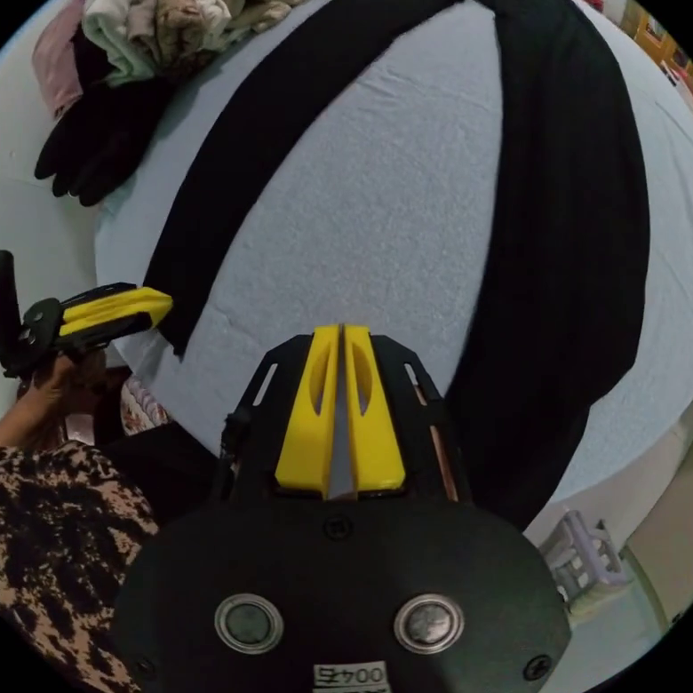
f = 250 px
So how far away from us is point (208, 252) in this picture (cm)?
31.4 centimetres.
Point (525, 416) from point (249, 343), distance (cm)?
33.4 centimetres.
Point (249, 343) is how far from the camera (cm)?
30.8 centimetres.
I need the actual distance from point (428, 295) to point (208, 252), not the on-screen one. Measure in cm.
30.3 centimetres.
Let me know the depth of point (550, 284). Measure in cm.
20.0 centimetres.
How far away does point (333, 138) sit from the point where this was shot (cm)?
24.8 centimetres.
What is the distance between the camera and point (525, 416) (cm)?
21.7 centimetres.
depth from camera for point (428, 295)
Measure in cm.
23.9 centimetres.
